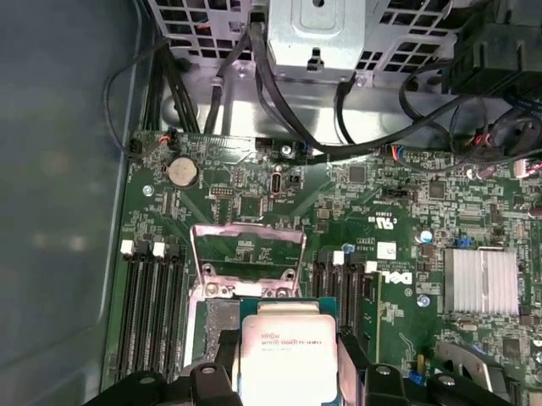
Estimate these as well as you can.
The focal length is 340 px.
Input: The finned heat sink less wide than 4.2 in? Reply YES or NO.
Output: YES
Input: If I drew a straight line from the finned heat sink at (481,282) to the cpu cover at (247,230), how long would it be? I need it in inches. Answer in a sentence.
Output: It's about 6.3 in.
